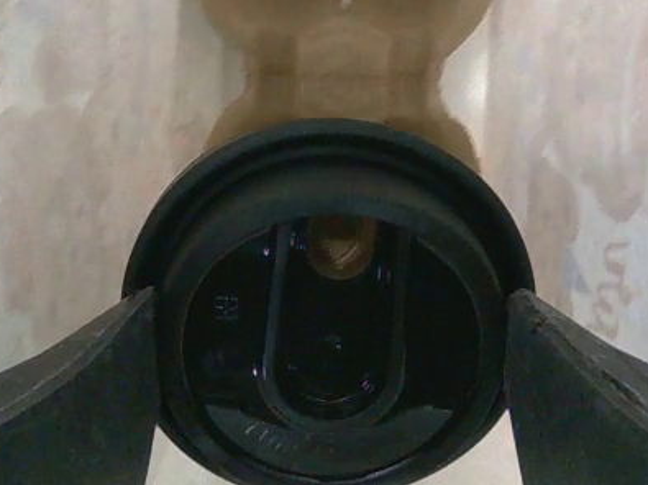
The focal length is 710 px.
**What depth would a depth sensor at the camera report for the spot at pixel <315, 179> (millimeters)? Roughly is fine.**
136 mm

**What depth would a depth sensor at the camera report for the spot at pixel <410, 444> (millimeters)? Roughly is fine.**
150 mm

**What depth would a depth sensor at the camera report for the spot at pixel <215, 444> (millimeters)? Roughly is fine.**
147 mm

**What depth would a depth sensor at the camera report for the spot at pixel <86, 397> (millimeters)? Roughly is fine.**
102 mm

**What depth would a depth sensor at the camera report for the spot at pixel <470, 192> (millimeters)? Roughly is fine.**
142 mm

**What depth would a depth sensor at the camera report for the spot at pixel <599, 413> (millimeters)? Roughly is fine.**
92 mm

